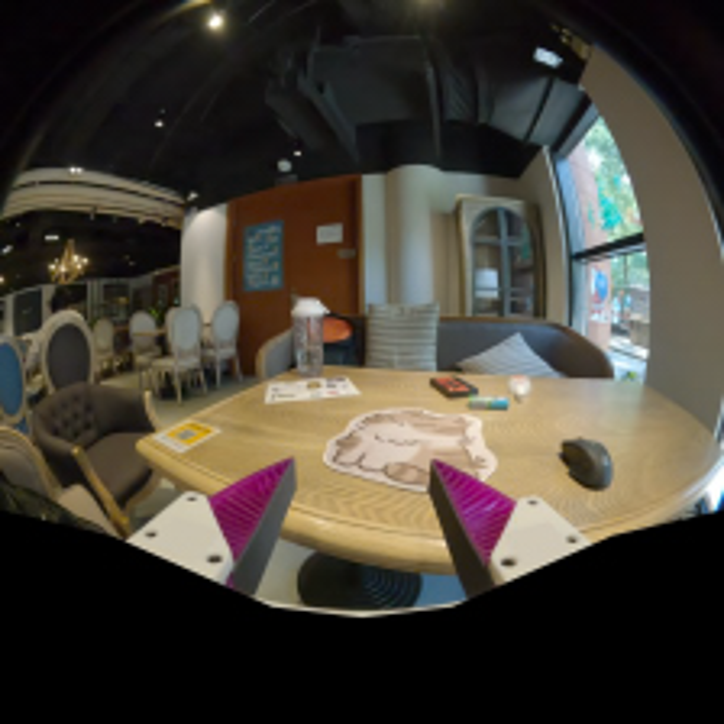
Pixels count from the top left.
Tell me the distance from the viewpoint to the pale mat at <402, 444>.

Approximately 41.4 cm.

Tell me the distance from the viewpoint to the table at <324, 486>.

Approximately 31.5 cm.

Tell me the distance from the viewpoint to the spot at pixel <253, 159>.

Approximately 252.5 cm.

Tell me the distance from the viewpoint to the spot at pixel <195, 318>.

Approximately 259.9 cm.

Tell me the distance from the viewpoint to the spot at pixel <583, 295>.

Approximately 175.4 cm.

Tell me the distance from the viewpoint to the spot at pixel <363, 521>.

Approximately 25.5 cm.

